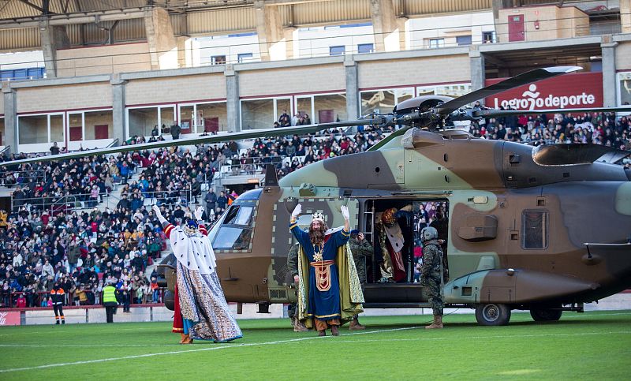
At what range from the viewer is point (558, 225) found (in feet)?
56.4

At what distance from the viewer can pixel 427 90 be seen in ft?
150

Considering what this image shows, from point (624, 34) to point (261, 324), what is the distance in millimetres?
25933

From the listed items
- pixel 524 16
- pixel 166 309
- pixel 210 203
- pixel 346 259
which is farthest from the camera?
pixel 524 16

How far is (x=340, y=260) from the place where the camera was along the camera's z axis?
1539 cm

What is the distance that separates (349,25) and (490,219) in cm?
3616

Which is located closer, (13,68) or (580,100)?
(580,100)

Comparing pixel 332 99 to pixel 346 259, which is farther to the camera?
pixel 332 99

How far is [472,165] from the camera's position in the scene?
17.8 m

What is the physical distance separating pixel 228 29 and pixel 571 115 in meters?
22.9

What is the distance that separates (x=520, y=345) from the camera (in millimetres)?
12477

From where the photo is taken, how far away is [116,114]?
50531 millimetres

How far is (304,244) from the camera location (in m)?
15.4

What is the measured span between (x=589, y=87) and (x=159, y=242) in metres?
20.2

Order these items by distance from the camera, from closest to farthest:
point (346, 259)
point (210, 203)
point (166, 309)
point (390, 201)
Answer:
point (346, 259) → point (390, 201) → point (166, 309) → point (210, 203)

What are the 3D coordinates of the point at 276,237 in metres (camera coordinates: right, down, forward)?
(-0.77, 0.93, 18.89)

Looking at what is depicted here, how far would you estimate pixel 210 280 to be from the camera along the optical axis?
14914 mm

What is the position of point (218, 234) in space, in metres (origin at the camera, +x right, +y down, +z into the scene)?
(-1.98, 0.90, 19.53)

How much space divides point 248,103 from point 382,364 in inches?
1544

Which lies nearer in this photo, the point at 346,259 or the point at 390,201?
the point at 346,259

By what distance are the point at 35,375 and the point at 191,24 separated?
4512 centimetres

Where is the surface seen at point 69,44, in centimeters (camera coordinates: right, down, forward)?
(-1425, -843, 5566)

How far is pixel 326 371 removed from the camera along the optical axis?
9992 millimetres
